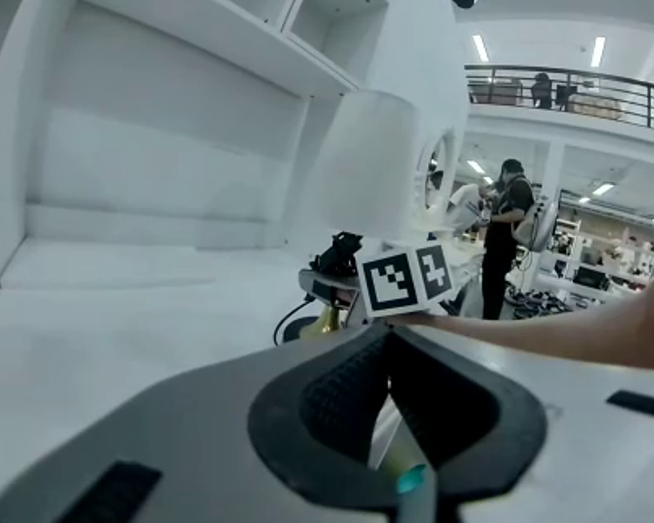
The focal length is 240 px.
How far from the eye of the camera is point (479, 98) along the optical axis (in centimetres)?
315.8

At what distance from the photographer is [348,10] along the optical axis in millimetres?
533

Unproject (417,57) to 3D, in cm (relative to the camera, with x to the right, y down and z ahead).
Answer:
(44.3, -108.2, 95.2)

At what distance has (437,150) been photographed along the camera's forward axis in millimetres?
1558

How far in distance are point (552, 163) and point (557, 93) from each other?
1446 millimetres

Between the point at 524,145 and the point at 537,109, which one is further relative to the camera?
the point at 524,145

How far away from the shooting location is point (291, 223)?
0.82 metres

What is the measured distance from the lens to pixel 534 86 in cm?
246.7

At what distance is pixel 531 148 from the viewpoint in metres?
2.92

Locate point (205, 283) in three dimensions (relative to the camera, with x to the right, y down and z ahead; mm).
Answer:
(-254, 52, 520)

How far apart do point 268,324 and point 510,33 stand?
6.24 metres

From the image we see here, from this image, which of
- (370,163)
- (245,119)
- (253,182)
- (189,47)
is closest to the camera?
(370,163)

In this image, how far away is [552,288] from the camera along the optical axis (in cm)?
299.8

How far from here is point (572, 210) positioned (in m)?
3.34

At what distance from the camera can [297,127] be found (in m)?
0.74

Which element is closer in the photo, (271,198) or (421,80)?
(271,198)

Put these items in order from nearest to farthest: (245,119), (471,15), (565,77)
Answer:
1. (245,119)
2. (565,77)
3. (471,15)

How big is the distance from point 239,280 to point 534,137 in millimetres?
4284

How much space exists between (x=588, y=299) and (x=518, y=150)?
9.604 ft

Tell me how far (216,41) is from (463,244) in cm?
194.6

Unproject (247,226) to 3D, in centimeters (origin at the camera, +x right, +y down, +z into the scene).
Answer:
(-24.8, -10.1, 76.8)

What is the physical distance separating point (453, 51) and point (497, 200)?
134.3cm

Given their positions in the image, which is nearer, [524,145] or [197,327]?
[197,327]
